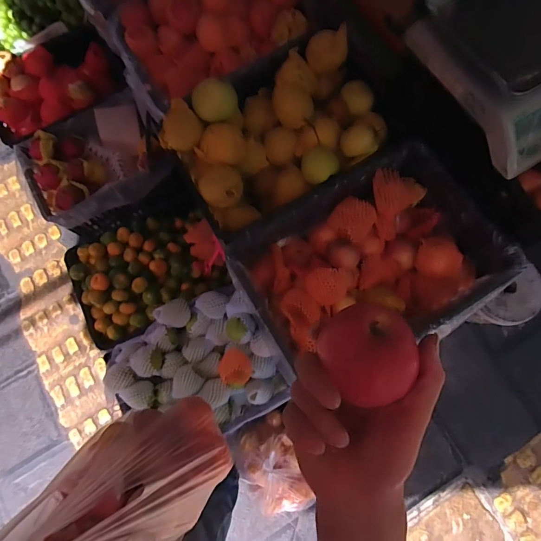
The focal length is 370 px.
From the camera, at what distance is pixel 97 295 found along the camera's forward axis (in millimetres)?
1070

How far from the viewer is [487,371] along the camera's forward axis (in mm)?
1296

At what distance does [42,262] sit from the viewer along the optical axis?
4.764 ft

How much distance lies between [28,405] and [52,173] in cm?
84.2

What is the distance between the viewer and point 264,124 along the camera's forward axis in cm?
88.3

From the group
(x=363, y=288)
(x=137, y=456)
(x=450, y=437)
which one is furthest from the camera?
(x=450, y=437)

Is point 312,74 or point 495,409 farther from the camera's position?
point 495,409

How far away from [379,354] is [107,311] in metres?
0.991

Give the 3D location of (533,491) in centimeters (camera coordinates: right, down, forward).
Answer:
(85.3, 71.7, 119.5)

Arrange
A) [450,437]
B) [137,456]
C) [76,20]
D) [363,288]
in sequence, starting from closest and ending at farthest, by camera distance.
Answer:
[137,456]
[363,288]
[450,437]
[76,20]

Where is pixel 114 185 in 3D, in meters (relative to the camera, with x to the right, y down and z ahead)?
(-0.512, -0.279, 1.212)

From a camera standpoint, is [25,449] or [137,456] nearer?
[137,456]

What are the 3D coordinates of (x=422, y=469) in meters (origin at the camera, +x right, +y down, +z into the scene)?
(0.497, 0.650, 1.201)

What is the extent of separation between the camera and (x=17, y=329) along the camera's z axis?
1400mm

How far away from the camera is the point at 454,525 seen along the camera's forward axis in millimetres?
1174

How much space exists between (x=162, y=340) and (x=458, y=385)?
0.999 metres

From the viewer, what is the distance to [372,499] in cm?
25.4

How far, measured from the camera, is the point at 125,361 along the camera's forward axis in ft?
3.307

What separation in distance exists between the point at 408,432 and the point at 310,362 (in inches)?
3.24

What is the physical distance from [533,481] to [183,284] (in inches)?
51.03

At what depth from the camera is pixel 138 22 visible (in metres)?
0.878

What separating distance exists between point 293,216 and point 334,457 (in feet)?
1.814
